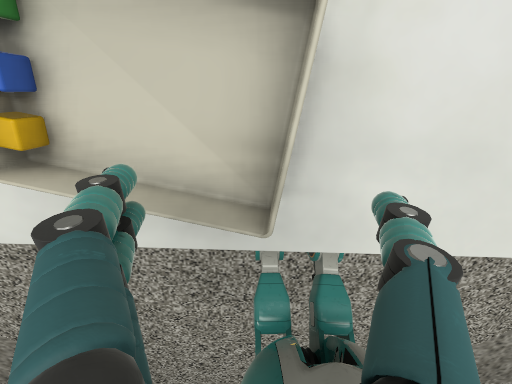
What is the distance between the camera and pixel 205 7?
0.521 feet

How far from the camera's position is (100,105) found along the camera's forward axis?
198 mm

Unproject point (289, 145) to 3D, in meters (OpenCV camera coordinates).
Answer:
(0.022, -0.030, 0.146)

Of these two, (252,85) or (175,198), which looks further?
(175,198)

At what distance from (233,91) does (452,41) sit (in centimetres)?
19.4

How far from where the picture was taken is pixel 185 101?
187mm

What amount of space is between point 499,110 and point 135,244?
333 mm

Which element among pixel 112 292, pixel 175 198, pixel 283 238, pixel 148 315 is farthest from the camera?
pixel 148 315

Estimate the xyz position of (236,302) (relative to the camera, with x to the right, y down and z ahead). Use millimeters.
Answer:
(-133, 756, 1525)

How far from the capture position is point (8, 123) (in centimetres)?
18.5

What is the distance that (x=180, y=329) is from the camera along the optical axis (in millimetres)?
1647

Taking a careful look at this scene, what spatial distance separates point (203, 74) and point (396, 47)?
168 millimetres

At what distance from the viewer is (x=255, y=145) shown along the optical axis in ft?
0.64

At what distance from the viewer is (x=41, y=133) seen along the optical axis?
0.683 feet

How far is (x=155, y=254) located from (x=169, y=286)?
271mm

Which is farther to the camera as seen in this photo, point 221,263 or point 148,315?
point 148,315

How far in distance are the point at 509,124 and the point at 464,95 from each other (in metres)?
0.06

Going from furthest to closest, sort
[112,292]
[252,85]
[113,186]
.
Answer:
1. [252,85]
2. [113,186]
3. [112,292]

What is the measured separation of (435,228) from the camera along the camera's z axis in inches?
10.87

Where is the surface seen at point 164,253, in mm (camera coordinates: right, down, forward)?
(-549, 369, 1336)

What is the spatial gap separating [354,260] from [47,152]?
1479 mm

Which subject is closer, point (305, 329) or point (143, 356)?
point (143, 356)

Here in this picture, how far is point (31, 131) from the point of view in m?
0.20
